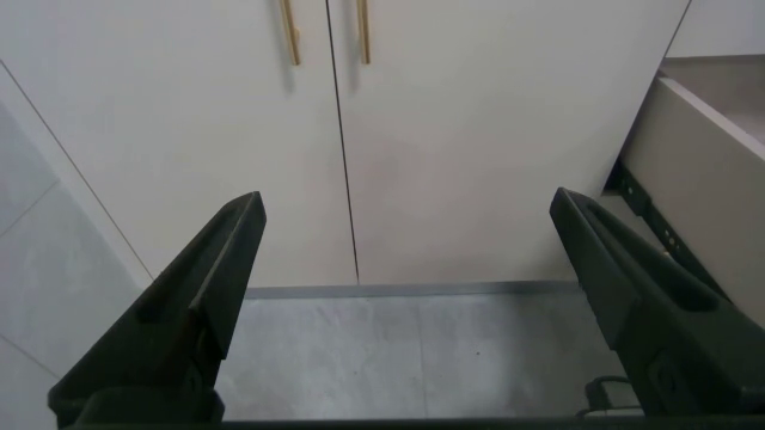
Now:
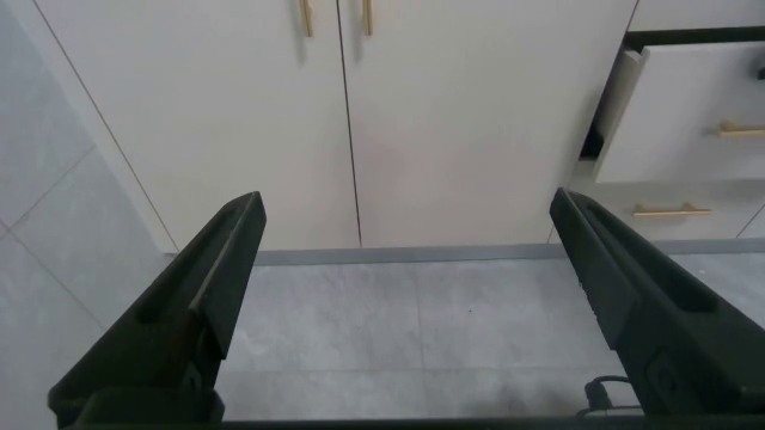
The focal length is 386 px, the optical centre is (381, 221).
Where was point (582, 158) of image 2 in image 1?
[610, 189]
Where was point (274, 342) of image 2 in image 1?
[263, 389]
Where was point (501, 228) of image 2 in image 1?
[512, 264]
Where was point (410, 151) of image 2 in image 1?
[413, 185]
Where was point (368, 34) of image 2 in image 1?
[366, 61]
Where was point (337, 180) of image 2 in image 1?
[332, 216]
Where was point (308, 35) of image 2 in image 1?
[296, 63]
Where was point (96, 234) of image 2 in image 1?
[59, 281]
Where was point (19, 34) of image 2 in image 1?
out of view
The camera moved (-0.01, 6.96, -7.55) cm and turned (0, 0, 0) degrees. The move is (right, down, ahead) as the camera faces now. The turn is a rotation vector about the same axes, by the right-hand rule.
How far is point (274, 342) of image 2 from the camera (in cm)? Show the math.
Same point in image 1: (263, 389)
Lens distortion: small
Without the rotation = (263, 389) rotated by (0, 0, 0) degrees = (263, 389)
Shift in y = 389 − 342 = 47 px
Pixels from centre = 389 − 221 = 168 px
Depth = (focal length × move down − pixels from centre × move ahead) / shift = (386 × 6.96 − 168 × (-7.55)) / 47 = (2686.56 − (-1268.4)) / 47 = 3954.96 / 47 = 84.1 cm
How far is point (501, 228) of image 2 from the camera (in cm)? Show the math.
Same point in image 1: (512, 264)
Lens distortion: small
Without the rotation = (512, 264) rotated by (0, 0, 0) degrees = (512, 264)
Shift in y = 264 − 228 = 36 px
Pixels from centre = 264 − 221 = 43 px
Depth = (focal length × move down − pixels from centre × move ahead) / shift = (386 × 6.96 − 43 × (-7.55)) / 36 = (2686.56 − (-324.65)) / 36 = 3011.21 / 36 = 83.6 cm
